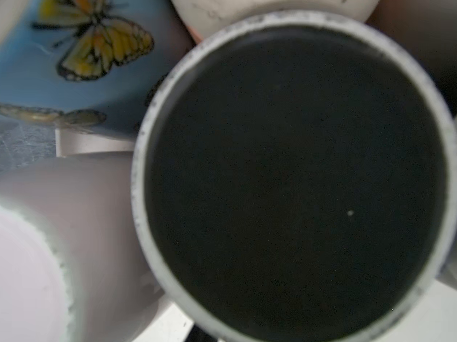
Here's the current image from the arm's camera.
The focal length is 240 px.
| grip width for the black mug at (296, 187) (centimeters) | 7.7 |
| measured depth of the black mug at (296, 187) (centimeters) | 6.0 |
